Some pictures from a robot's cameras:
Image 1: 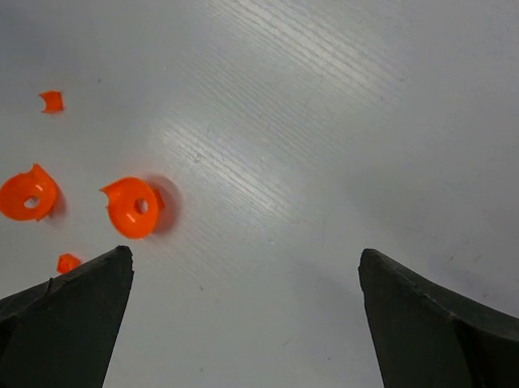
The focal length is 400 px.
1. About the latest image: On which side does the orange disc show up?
left
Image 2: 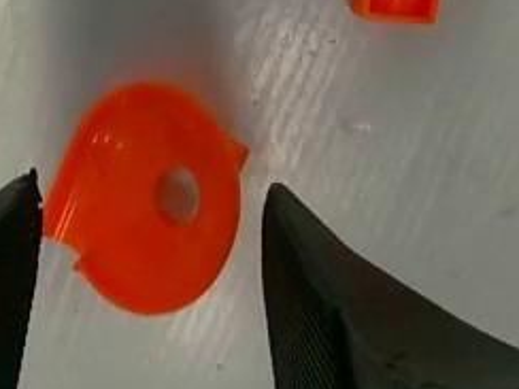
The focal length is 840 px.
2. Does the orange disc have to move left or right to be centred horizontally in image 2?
right
